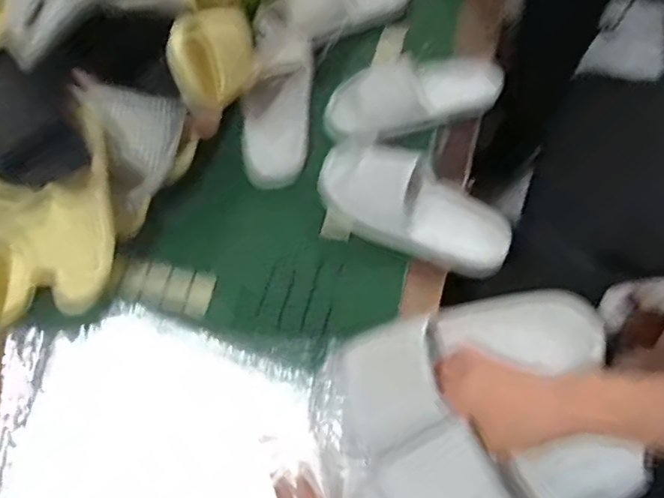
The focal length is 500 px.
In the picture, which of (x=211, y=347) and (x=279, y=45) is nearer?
(x=211, y=347)

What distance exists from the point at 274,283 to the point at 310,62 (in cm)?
34.0

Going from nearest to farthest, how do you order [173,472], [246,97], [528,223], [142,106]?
[173,472]
[142,106]
[246,97]
[528,223]

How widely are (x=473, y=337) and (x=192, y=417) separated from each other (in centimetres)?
32.1

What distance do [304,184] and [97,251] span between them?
29.4 cm

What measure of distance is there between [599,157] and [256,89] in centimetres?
93.1

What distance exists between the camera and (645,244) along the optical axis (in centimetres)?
127.2

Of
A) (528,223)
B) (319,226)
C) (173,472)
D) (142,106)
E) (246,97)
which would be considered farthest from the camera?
(528,223)

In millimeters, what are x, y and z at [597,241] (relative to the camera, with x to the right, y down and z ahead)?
(698, -21, 1331)

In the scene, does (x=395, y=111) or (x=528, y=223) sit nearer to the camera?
(x=395, y=111)

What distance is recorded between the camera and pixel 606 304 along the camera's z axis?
2.872 feet

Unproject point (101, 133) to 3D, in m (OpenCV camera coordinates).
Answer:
(-0.276, -0.138, 0.594)

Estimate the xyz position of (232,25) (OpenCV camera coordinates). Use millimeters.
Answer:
(-126, -285, 634)

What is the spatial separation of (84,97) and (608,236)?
125.5 centimetres

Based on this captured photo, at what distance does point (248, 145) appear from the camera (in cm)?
71.9

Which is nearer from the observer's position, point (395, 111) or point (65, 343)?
point (65, 343)

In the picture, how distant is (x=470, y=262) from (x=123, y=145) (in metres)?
0.461

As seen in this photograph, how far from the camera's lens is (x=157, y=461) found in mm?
549

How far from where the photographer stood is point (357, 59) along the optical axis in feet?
2.609

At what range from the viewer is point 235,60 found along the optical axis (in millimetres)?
652

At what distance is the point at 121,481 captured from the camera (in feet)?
1.764

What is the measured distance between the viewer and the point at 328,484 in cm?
47.6

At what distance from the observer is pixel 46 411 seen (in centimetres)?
55.3
